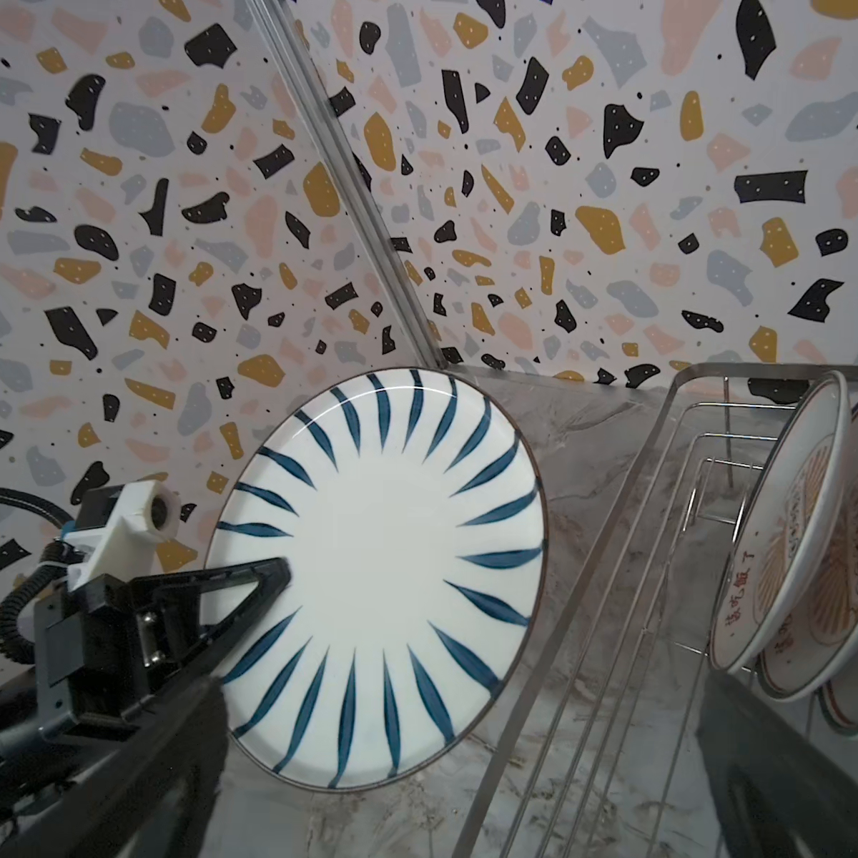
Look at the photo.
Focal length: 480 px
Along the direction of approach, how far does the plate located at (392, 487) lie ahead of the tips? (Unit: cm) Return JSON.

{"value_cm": 17.2}

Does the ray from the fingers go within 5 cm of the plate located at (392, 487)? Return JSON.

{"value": false}

